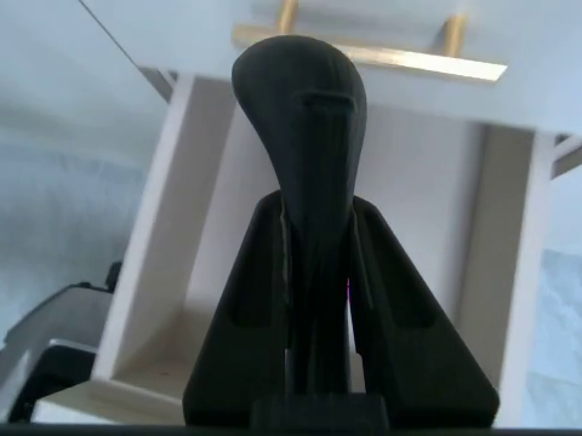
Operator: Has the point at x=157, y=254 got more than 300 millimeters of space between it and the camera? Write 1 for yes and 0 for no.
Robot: 1
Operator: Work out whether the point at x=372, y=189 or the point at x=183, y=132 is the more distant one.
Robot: The point at x=372, y=189 is further.
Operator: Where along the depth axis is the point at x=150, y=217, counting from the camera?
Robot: The point at x=150, y=217 sits about 364 millimeters away.
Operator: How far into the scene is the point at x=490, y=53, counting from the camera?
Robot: It's about 199 millimeters away.
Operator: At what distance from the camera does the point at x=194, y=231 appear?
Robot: 467 millimeters.
